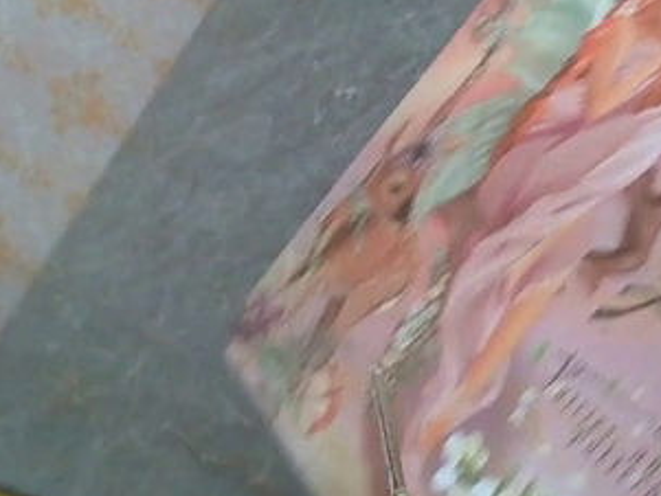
Query: The surface at 648,354 is how far from the camera? Use mm. Answer in JSON.
Result: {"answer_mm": 146}
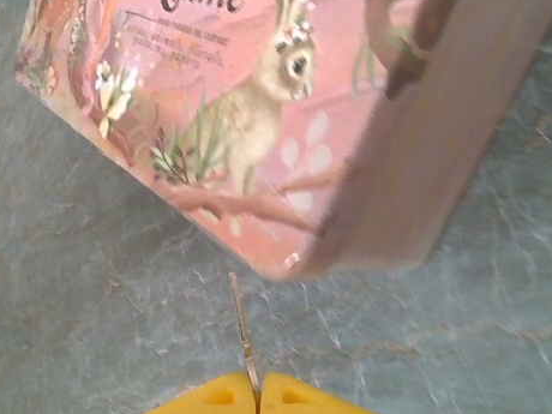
Query: The surface at 64,63 is how far from the camera? Use mm. Answer in JSON.
Result: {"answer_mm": 233}
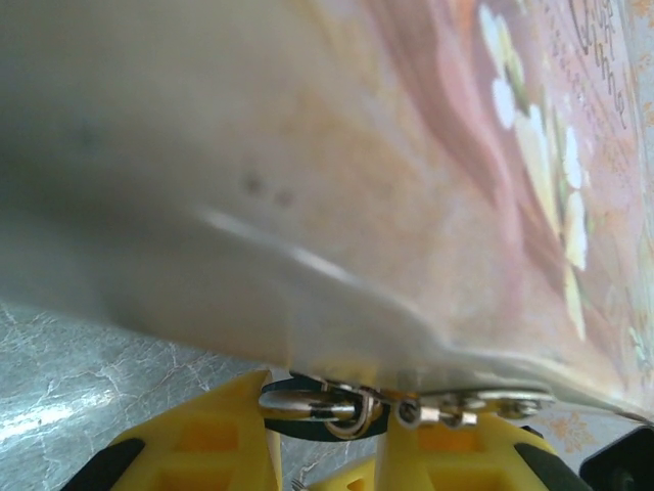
Query: The surface at 235,415 is how far from the camera? Use mm. Answer in JSON.
Result: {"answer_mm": 72}
